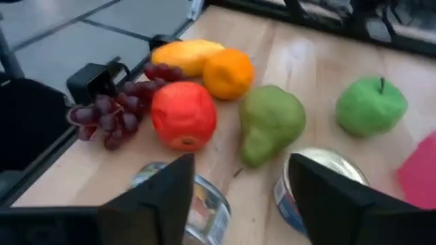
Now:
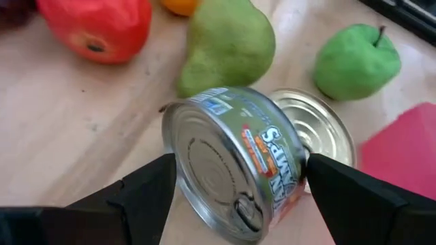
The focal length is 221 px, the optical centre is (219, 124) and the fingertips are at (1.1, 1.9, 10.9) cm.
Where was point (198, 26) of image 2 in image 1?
[250, 113]
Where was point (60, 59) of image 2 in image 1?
[160, 151]
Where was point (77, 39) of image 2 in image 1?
[177, 140]
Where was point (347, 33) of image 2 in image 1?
[356, 87]
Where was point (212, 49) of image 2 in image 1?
[264, 127]
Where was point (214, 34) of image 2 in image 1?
[263, 117]
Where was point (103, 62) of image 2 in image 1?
[191, 149]
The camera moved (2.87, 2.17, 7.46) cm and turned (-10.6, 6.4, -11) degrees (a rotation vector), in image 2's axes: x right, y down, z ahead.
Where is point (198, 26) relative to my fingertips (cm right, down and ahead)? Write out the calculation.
In image 1: (250, 113)
Lens distortion: small
Without the rotation = (250, 113) rotated by (10.6, -6.4, 11) degrees = (231, 76)
Shift in y = 76 - 26 = 50 px
Pixels from centre = 76 - 124 = -48 px
Depth = (focal length * move down - pixels from centre * move ahead) / shift = (221 * 2.17 - (-48) * 7.46) / 50 = (479.57 - (-358.08)) / 50 = 837.65 / 50 = 16.8 cm
Right of the camera = (x - centre x) * depth / focal length = (198 - 219) * 16.8 / 221 = -1.6 cm
Down from the camera = (y - centre y) * depth / focal length = (26 - 124) * 16.8 / 221 = -7.4 cm
From the fingertips = (right, down, depth) - fingertips = (-1.6, -7.4, 16.8) - (1.1, 1.9, 10.9) = (-2.7, -9.3, 5.9) cm
Between the fingers? no
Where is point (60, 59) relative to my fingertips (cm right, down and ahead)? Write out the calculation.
In image 1: (160, 151)
Lens distortion: small
Without the rotation = (160, 151) rotated by (10.6, -6.4, 11) degrees = (132, 96)
Shift in x = 132 - 60 = 72 px
Pixels from centre = 132 - 219 = -87 px
Depth = (focal length * move right - pixels from centre * move ahead) / shift = (221 * 2.87 - (-87) * 7.46) / 72 = (634.27 - (-649.02)) / 72 = 1283.29 / 72 = 17.8 cm
Right of the camera ≈ -13.0 cm
Down from the camera ≈ -5.3 cm
From the fingertips = (right, down, depth) - fingertips = (-13.0, -5.3, 17.8) - (1.1, 1.9, 10.9) = (-14.1, -7.2, 6.9) cm
Between the fingers? no
